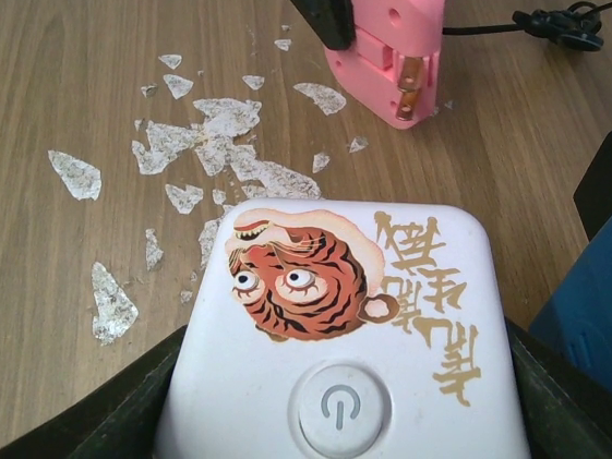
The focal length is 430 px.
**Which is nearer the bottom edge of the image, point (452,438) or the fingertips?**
Point (452,438) is nearer the bottom of the image than the fingertips.

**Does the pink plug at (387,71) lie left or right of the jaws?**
Right, I think.

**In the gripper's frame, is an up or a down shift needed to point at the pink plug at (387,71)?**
Go up.

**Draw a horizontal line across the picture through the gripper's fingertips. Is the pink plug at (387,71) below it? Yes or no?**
No.

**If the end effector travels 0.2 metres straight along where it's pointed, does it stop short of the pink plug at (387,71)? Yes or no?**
no

